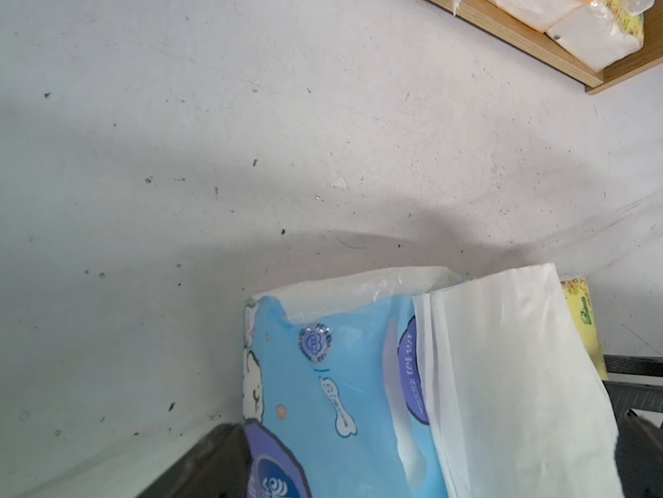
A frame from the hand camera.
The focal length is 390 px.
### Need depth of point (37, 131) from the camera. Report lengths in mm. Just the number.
159

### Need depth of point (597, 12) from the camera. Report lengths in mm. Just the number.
246

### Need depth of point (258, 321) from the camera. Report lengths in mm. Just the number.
152

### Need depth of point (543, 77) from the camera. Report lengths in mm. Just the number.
311

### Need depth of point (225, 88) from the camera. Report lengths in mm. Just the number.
188

